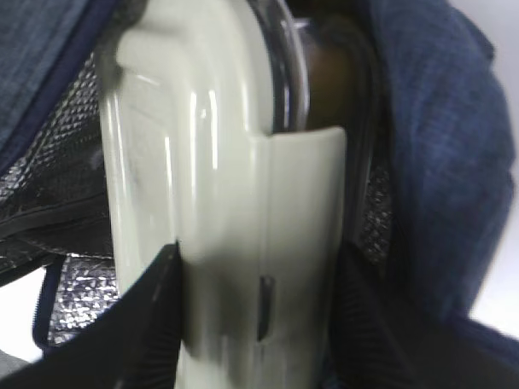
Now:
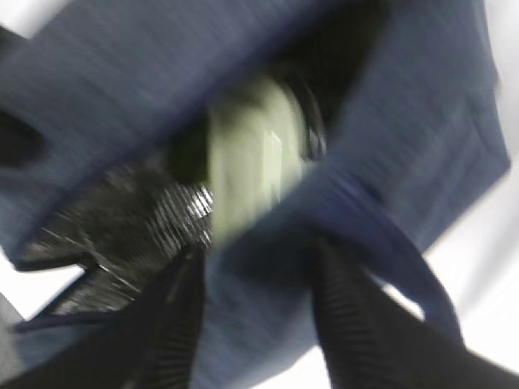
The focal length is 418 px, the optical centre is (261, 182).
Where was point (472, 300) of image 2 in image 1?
out of view
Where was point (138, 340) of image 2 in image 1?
on the gripper
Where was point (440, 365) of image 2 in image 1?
on the gripper
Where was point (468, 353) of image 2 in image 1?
on the gripper
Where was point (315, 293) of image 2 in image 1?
on the gripper
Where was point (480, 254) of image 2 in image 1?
out of view
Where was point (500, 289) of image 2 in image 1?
out of view
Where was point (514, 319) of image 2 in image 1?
out of view
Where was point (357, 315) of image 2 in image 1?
on the gripper
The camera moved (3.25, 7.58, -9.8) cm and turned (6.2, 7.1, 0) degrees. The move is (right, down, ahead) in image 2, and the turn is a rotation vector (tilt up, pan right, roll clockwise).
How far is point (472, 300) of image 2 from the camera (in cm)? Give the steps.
In image 1: out of view, so can't triangulate
Depth by eye ≈ 26.7 cm
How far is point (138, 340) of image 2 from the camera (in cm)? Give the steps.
In image 1: it moves with the camera, so can't triangulate
Depth by eye ≈ 7.1 cm
